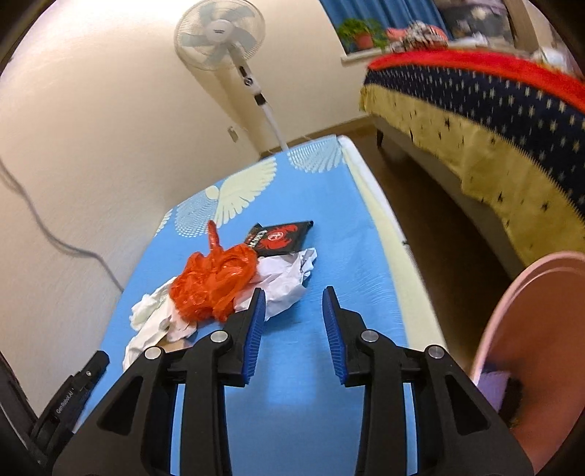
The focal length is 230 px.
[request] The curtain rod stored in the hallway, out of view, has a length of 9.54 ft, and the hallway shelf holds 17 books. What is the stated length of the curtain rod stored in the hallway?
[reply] 9.54 ft
[request] What's the spatial distance between the surface at (x=417, y=177) and the surface at (x=143, y=126)? Measure in inches.
[reply] about 40.9 inches
[request] How far is the black packet located at (x=280, y=238) from where the picture was taken? Measure in inches.
[reply] about 9.6 inches
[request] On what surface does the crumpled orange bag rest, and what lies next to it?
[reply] The crumpled orange bag rests with other items on the surface covered in blue cloth, next to a crumpled white item.
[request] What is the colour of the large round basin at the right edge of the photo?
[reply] The basin is pink.
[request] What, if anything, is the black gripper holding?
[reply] The gripper does not appear to be holding anything.
